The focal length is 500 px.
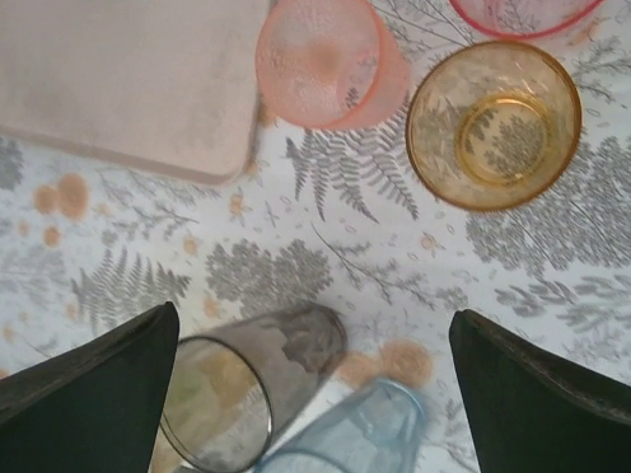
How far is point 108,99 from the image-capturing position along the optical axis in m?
0.467

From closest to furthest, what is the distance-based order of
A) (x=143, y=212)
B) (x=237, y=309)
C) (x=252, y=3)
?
1. (x=252, y=3)
2. (x=237, y=309)
3. (x=143, y=212)

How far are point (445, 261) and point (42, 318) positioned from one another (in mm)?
444

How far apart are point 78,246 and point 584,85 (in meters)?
0.466

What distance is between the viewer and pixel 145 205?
46.5cm

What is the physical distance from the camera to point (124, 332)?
0.117 m

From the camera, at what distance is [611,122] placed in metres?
0.302

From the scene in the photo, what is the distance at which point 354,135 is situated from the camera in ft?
1.221

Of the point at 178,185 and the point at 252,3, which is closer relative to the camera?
the point at 252,3

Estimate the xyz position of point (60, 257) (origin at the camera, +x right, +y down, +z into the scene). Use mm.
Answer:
(-268, 22, 523)

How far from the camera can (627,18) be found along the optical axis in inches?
11.56

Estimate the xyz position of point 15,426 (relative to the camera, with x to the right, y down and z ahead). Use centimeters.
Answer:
(-4.3, 2.7, 7.0)

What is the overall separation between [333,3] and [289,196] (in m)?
0.160

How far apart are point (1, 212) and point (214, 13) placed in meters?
0.342

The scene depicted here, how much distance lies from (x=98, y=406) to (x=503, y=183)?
0.961 feet

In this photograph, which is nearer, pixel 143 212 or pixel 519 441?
pixel 519 441

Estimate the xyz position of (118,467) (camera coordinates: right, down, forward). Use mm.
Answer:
(-43, 50, 106)

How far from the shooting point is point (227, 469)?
276 mm

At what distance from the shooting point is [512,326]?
337 mm

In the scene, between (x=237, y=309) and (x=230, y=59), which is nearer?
(x=230, y=59)

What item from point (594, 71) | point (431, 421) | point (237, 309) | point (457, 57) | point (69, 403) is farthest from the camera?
point (237, 309)

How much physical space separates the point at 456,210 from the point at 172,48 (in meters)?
0.274

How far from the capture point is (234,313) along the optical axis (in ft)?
1.425
